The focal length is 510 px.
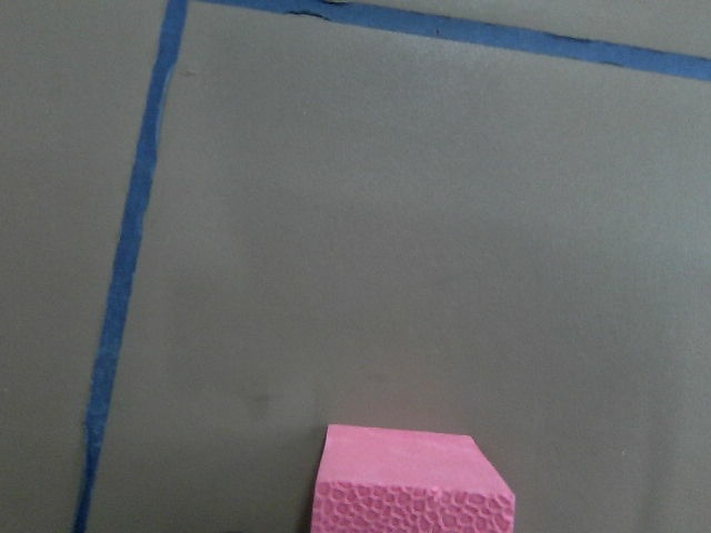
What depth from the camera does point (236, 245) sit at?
0.221m

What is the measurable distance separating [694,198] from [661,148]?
0.026 metres

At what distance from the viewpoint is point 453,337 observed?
21.9 centimetres

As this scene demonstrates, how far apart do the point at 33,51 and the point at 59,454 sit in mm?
176

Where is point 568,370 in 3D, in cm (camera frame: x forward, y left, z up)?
(21.8, -9.0, -4.5)

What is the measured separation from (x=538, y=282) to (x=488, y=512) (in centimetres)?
10.1

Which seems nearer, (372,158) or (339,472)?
(339,472)

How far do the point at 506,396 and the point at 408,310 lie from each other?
0.055m

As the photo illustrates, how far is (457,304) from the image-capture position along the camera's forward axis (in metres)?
0.220

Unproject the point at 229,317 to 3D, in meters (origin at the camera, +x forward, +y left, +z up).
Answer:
(0.220, 0.055, -0.022)

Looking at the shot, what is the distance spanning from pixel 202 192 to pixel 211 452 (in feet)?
0.365

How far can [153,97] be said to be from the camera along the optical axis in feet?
0.734

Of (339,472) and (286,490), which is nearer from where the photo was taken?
(339,472)

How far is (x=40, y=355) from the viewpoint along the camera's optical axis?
0.220 metres

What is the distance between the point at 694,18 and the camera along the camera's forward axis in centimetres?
22.4

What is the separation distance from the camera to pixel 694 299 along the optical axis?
21.9 cm

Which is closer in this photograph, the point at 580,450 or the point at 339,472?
the point at 339,472

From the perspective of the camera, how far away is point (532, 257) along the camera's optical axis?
0.220m

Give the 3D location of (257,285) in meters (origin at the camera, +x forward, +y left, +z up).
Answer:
(0.221, 0.043, -0.009)

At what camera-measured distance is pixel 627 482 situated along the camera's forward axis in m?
0.217

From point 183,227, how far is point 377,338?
9.6 centimetres
